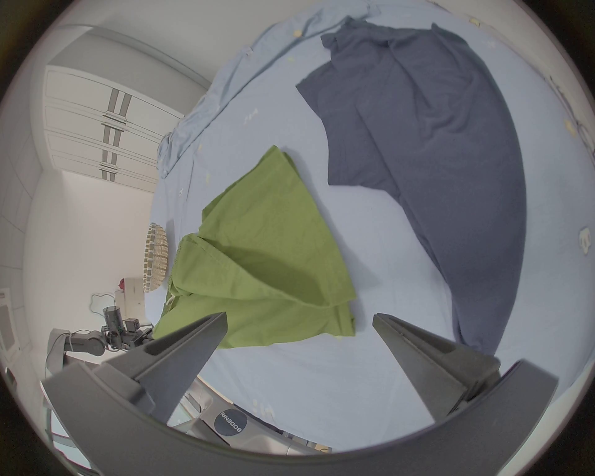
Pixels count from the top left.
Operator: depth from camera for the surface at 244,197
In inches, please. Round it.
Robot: 10 inches
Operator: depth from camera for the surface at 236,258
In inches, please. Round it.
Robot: 10 inches
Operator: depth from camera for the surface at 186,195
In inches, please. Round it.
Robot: 19 inches
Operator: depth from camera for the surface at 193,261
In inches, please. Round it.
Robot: 11 inches
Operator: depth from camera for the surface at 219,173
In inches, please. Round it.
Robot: 14 inches
